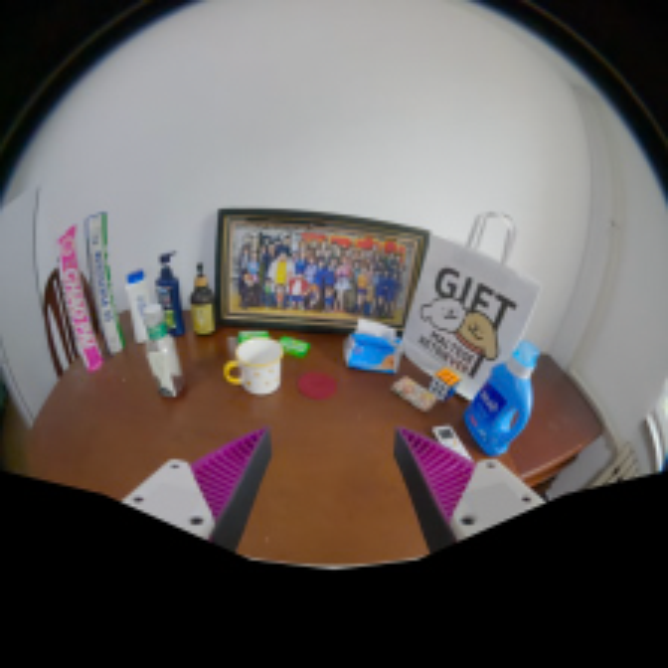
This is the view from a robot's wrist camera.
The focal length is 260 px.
the red coaster-like disc seen at 320,383 distance to camera	23 inches
the white gift bag seen at 472,317 distance to camera	21 inches
the surface at 162,401 distance to camera	18 inches
the blue spray bottle seen at 505,401 distance to camera	16 inches
the white mug seen at 260,365 distance to camera	19 inches
